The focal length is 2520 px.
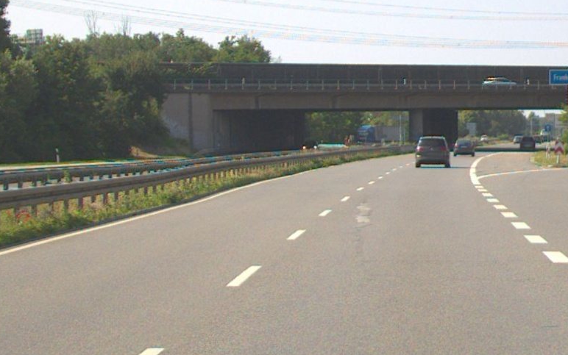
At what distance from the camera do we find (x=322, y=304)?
23.0 metres

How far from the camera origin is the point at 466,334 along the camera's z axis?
64.1 ft

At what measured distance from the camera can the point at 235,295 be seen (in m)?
23.8

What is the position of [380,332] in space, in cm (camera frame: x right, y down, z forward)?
(75, 120, 1961)

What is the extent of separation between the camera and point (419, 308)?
22.4 metres

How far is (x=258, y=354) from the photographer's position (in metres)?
17.5

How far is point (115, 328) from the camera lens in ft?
64.3

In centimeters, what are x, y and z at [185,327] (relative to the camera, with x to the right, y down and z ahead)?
(-76, 116, 1963)

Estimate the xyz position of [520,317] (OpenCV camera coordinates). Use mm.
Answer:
(1995, 1179, 21228)

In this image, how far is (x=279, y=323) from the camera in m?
20.6

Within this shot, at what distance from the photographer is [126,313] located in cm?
2140

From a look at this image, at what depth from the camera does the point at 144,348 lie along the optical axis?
18.0 metres
